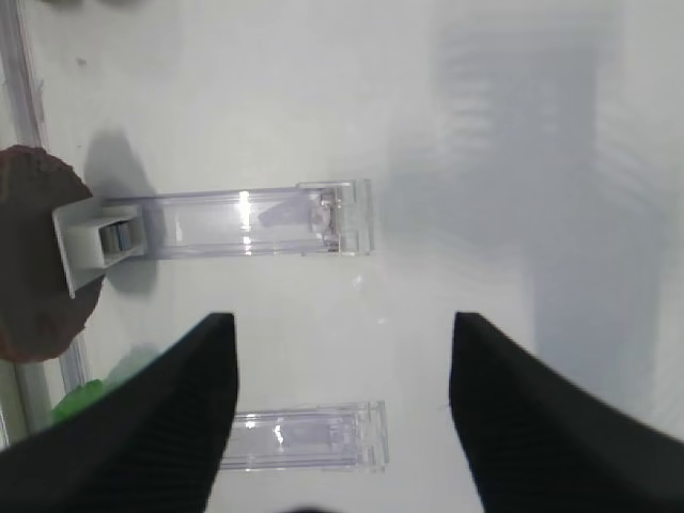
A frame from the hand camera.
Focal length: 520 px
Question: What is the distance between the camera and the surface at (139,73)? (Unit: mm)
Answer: 257 mm.

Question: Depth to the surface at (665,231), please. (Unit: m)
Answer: 0.260 m.

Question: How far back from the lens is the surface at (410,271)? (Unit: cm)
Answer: 27.2 cm.

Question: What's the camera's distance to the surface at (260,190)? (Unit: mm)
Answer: 266 mm.

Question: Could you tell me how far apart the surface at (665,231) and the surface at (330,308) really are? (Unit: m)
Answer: 0.172 m.

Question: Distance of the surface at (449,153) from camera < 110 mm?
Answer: No.

